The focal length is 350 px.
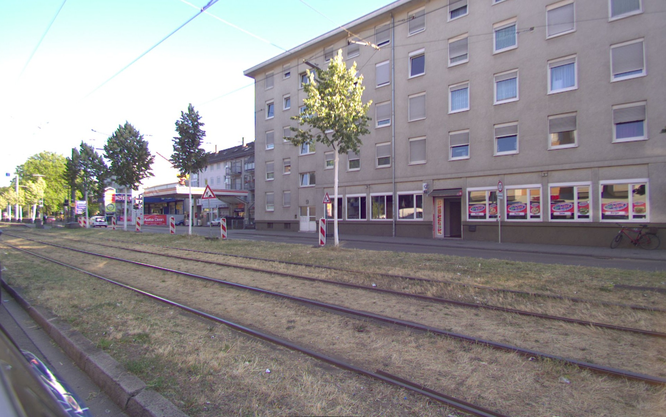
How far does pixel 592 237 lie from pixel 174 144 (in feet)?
71.6

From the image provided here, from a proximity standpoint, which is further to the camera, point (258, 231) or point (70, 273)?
point (258, 231)

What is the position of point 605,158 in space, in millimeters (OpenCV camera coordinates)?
(12599, -2164, 15709)

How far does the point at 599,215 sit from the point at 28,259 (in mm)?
22982

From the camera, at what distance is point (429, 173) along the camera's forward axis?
69.4ft

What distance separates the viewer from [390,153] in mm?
22983

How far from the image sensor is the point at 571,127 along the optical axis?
1662 centimetres

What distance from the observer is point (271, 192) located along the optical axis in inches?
1214

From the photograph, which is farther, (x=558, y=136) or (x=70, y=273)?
(x=558, y=136)

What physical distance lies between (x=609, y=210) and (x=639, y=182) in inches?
61.4

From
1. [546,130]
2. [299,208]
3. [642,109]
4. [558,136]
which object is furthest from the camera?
[299,208]

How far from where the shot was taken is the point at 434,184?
21.0 m

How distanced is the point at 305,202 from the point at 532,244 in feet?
53.9

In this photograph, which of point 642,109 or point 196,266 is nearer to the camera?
point 196,266

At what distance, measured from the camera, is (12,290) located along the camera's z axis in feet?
20.1

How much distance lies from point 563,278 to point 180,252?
12307 mm

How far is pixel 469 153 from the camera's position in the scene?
77.3ft

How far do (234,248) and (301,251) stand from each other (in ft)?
11.5

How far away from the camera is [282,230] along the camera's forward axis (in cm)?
2986

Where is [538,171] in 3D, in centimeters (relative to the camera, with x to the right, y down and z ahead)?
(1063, -174, 1748)

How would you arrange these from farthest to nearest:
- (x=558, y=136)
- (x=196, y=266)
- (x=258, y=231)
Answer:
1. (x=258, y=231)
2. (x=558, y=136)
3. (x=196, y=266)

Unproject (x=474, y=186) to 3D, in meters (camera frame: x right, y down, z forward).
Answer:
(8.27, -1.13, 19.49)

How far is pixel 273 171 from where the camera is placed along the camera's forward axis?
3064 centimetres
